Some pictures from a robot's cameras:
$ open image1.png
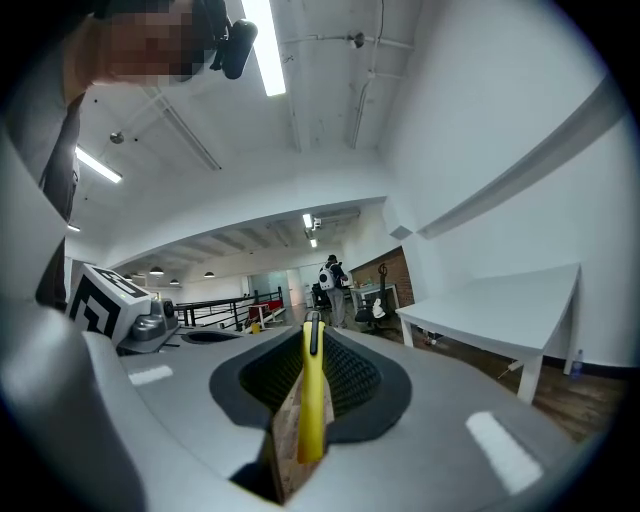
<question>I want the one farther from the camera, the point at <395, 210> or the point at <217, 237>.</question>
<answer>The point at <217, 237>.</answer>
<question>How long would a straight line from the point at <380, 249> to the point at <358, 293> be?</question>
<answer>Approx. 1.1 meters.</answer>
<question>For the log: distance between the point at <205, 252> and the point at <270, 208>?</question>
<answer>Approx. 5.0 meters.</answer>
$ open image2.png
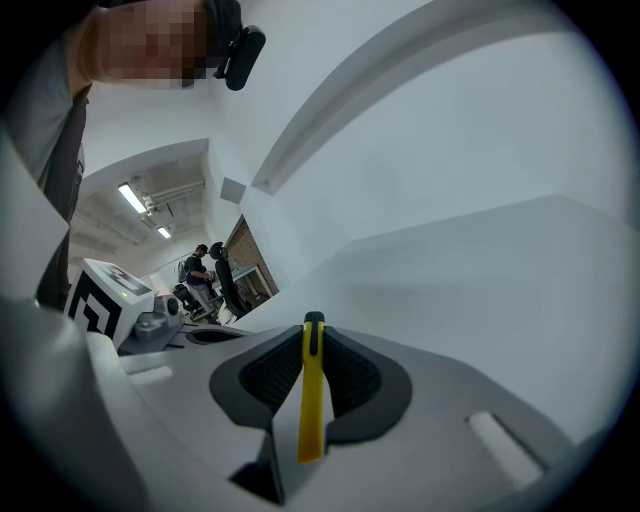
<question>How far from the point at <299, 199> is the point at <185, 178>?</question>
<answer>Approx. 3.2 meters.</answer>
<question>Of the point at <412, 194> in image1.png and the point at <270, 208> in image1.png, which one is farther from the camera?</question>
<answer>The point at <270, 208> in image1.png.</answer>
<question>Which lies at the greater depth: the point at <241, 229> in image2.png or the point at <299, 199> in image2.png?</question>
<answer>The point at <241, 229> in image2.png.</answer>
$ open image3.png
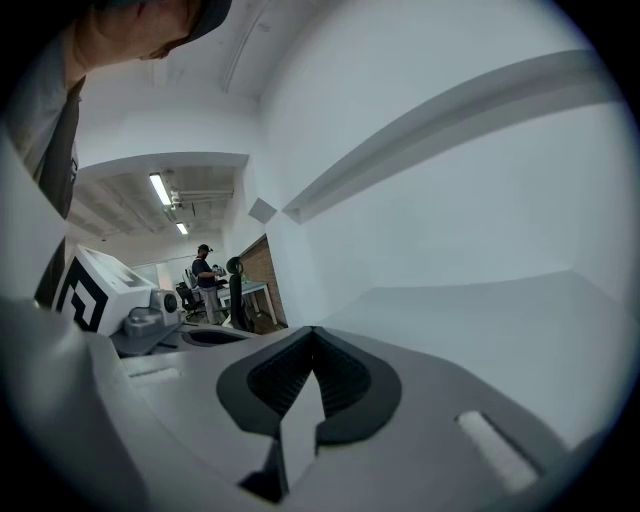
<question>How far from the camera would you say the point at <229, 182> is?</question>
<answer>Approx. 2.9 meters.</answer>
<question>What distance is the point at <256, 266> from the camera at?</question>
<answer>Approx. 2.7 meters.</answer>
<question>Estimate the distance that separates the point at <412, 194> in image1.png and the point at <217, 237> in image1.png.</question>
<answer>Approx. 5.6 meters.</answer>
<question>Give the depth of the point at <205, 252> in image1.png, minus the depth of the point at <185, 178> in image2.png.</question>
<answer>2.9 meters.</answer>
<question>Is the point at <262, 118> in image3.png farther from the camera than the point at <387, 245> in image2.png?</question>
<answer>Yes.</answer>
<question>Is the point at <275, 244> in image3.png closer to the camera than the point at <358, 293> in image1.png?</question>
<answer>Yes.</answer>
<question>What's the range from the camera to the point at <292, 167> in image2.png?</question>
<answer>Approx. 0.9 meters.</answer>
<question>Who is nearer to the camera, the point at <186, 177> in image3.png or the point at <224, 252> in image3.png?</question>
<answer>The point at <186, 177> in image3.png.</answer>
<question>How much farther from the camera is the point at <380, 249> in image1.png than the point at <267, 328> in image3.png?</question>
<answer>0.9 meters.</answer>
